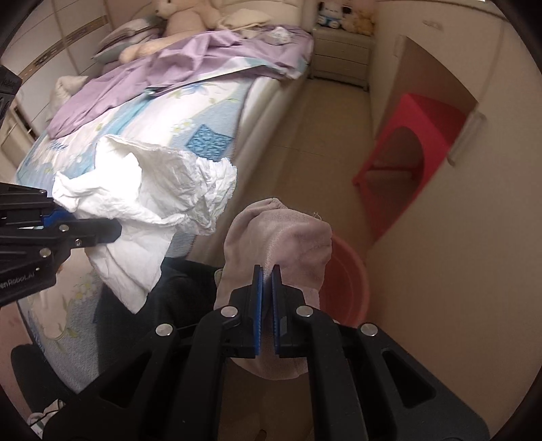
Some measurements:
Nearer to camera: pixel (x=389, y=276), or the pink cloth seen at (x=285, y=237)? pink cloth seen at (x=285, y=237)
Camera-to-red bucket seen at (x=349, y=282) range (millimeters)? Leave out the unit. 414
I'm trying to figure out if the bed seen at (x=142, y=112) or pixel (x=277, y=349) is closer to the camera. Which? pixel (x=277, y=349)
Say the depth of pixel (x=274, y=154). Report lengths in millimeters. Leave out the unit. 912
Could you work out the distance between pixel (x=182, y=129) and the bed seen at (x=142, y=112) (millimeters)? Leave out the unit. 204
